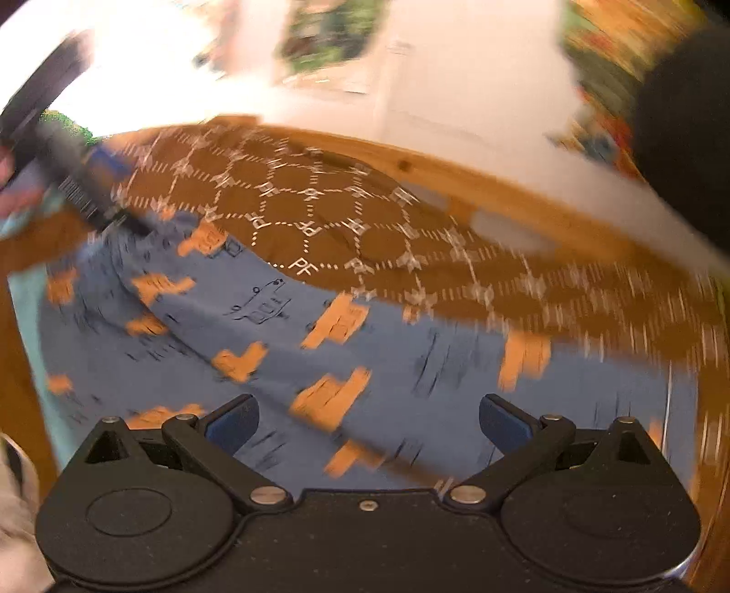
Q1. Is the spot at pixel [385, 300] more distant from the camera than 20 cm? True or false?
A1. true

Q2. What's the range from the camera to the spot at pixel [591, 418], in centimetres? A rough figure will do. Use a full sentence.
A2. The range from the camera to the spot at pixel [591, 418] is 22 cm.

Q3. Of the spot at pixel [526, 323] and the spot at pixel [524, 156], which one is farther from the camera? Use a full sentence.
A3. Between the spot at pixel [524, 156] and the spot at pixel [526, 323], the object deeper in the scene is the spot at pixel [524, 156].

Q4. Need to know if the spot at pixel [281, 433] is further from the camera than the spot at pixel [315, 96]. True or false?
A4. false

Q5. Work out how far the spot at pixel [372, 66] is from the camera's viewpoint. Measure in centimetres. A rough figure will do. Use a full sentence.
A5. The spot at pixel [372, 66] has a depth from the camera of 51 cm.

